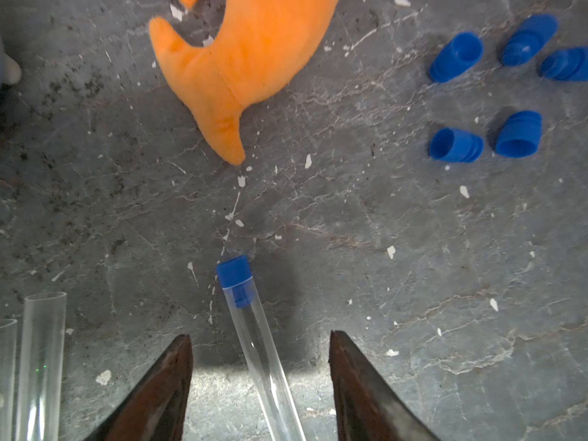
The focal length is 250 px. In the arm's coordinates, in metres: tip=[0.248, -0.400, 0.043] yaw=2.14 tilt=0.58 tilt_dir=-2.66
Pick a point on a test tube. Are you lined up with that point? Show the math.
Test tube: pixel (235, 270)
Spot straight below the gripper: (257, 323)
Error right in the picture ≈ -0.012 m
Error up in the picture ≈ 0.026 m
Picture right, in the arm's axes = (cos(yaw), sin(yaw)) = (cos(2.14), sin(2.14)) = (-0.539, 0.842)
Picture up, in the arm's axes = (-sin(yaw), cos(yaw)) = (-0.842, -0.539)
Move = error right × picture right + error up × picture up = -0.012 × (-0.539, 0.842) + 0.026 × (-0.842, -0.539) = (-0.015, -0.024) m
Target = tip + move = (0.248, -0.400) + (-0.015, -0.024) = (0.233, -0.424) m
Length of the move = √((-0.015)² + (-0.024)²) = 0.028 m
Lined up (within 0.02 m)? 0.028 ≥ 0.02, so no
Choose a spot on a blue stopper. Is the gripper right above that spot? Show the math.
Blue stopper: pixel (462, 52)
Spot straight below the gripper: (257, 323)
Error right in the picture ≈ 0.101 m
Error up in the picture ≈ 0.126 m
Picture right, in the arm's axes = (cos(yaw), sin(yaw)) = (cos(2.14), sin(2.14)) = (-0.539, 0.842)
Picture up, in the arm's axes = (-sin(yaw), cos(yaw)) = (-0.842, -0.539)
Move = error right × picture right + error up × picture up = 0.101 × (-0.539, 0.842) + 0.126 × (-0.842, -0.539) = (-0.161, 0.017) m
Target = tip + move = (0.248, -0.400) + (-0.161, 0.017) = (0.087, -0.383) m
Length of the move = √((-0.161)² + 0.017²) = 0.162 m
Lined up (within 0.02 m)? 0.162 ≥ 0.02, so no
